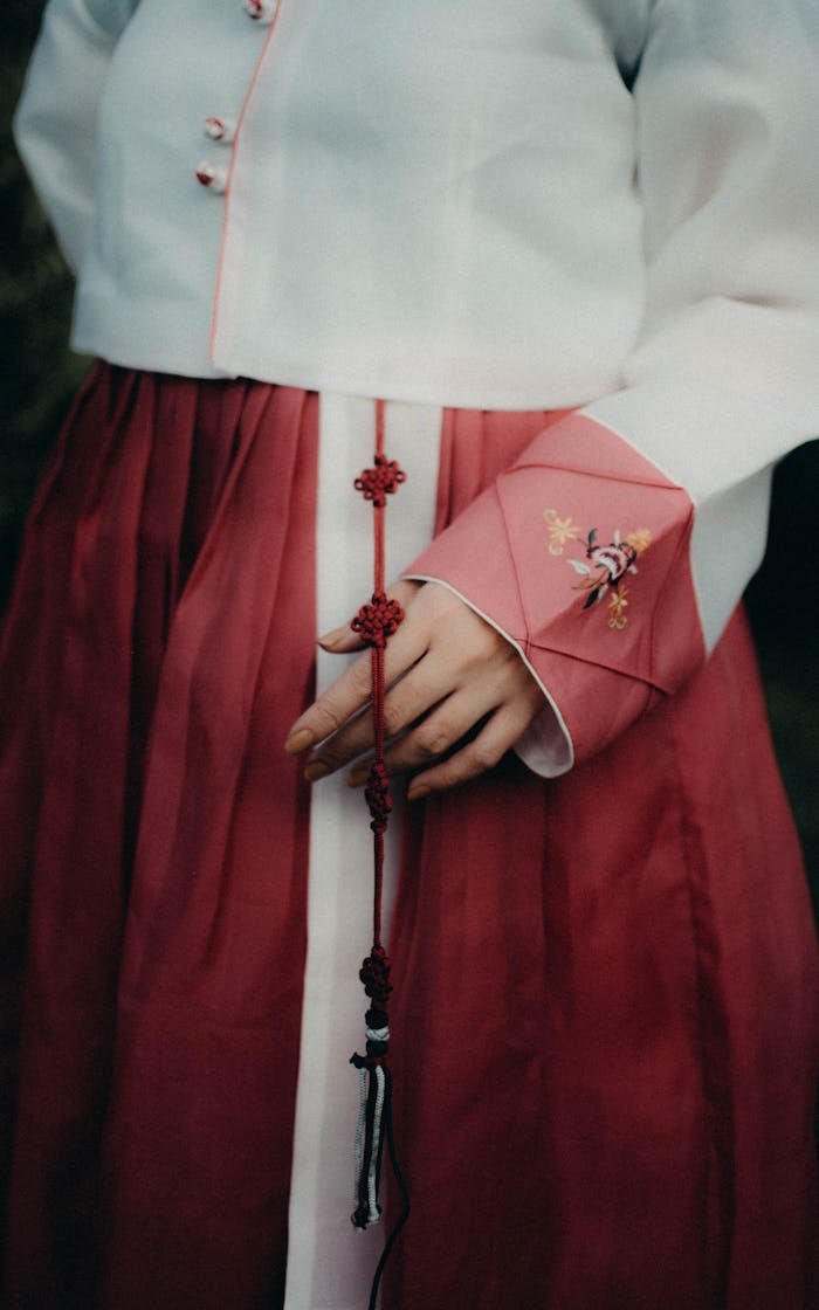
1. Quick one: is the embroidered cuff at pixel (x=580, y=580) under 10 centimetres wide? Reply YES or NO.
NO
2. How long does the knotted tassel at pixel (x=371, y=1093) measure from end to end? [cm]
14.5
